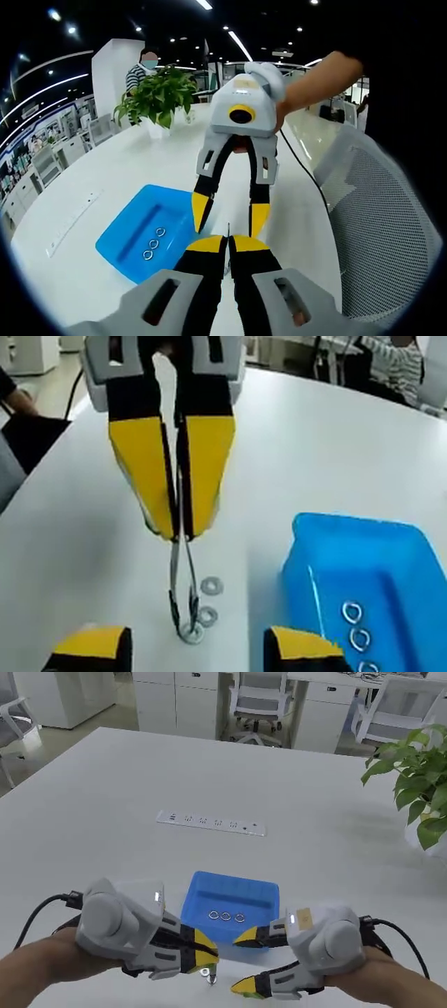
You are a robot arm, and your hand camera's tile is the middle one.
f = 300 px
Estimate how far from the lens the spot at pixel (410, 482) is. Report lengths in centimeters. 38.4 cm
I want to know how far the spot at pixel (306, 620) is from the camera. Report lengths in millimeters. 163 mm
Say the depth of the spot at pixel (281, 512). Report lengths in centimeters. 28.6 cm
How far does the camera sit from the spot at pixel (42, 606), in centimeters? 16.8 cm
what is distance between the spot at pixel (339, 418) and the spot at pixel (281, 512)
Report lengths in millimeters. 331 mm
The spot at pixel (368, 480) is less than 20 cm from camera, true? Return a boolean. False
